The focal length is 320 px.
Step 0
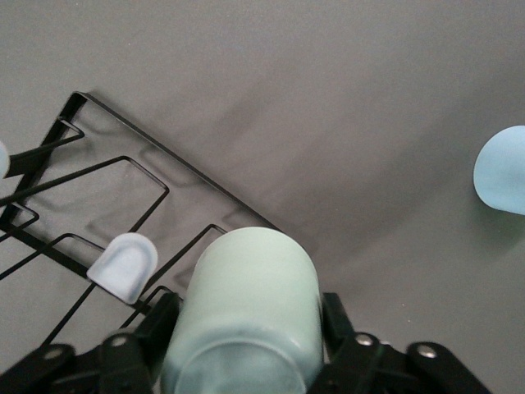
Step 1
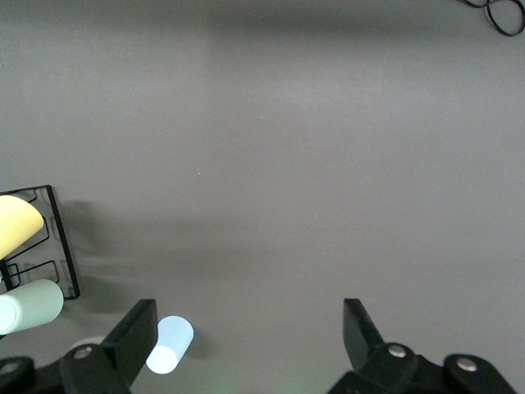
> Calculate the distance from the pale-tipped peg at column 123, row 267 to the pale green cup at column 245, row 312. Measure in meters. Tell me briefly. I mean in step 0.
0.056 m or so.
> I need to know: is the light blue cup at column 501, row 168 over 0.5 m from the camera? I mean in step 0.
no
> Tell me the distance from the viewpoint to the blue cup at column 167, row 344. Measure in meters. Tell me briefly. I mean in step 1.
About 0.564 m from the camera.
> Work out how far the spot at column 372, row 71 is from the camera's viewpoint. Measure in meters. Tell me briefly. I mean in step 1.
Looks like 0.533 m.
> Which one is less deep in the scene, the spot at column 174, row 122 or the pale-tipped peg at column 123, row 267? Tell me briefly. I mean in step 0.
Looks like the pale-tipped peg at column 123, row 267.
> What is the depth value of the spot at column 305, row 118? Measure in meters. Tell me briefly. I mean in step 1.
The camera is 0.550 m from the spot at column 305, row 118.
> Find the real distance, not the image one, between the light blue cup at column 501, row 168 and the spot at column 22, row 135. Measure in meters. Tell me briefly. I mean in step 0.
It's about 0.388 m.
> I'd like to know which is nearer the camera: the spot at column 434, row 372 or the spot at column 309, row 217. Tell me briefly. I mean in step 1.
The spot at column 434, row 372 is in front.
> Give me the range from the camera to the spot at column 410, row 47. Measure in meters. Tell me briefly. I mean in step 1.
About 0.524 m.
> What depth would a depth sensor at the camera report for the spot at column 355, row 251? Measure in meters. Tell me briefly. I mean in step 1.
I'd estimate 0.602 m.
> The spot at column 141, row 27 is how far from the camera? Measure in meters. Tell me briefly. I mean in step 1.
Estimated at 0.521 m.
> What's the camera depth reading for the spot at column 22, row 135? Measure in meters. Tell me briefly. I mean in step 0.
About 0.251 m.
